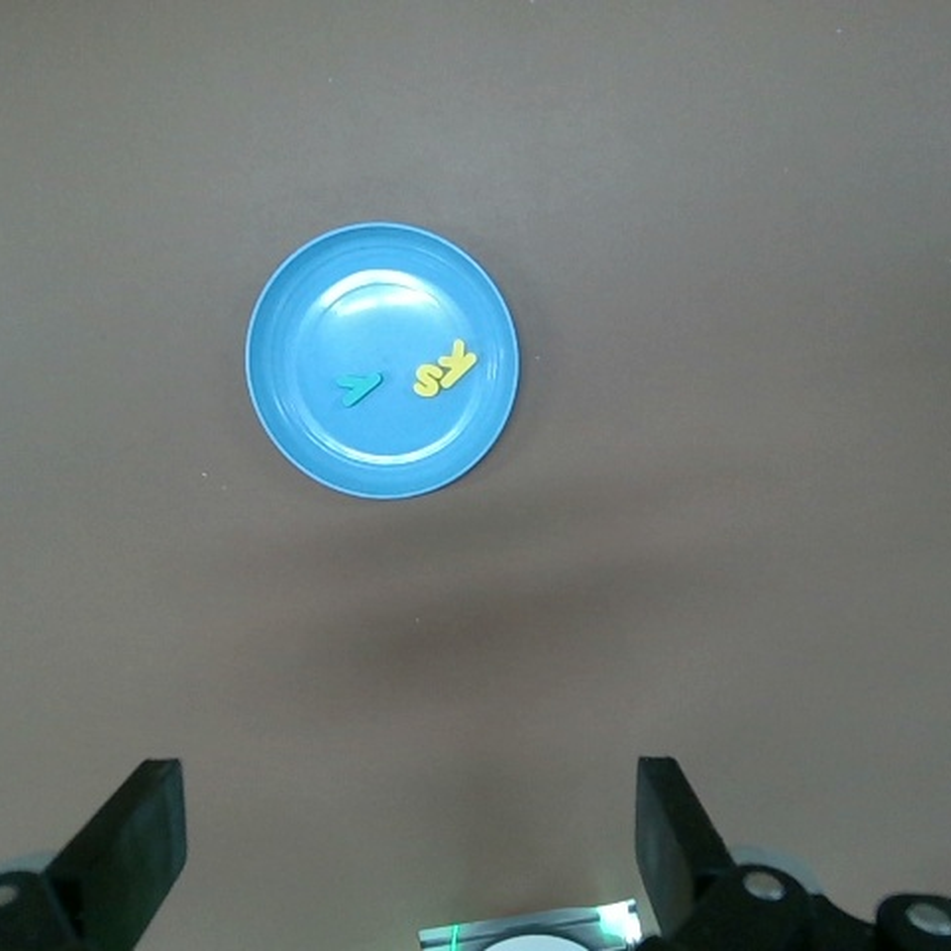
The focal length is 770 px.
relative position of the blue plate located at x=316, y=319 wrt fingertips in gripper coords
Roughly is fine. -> left 4 inches, up 6 inches and forward 16 inches
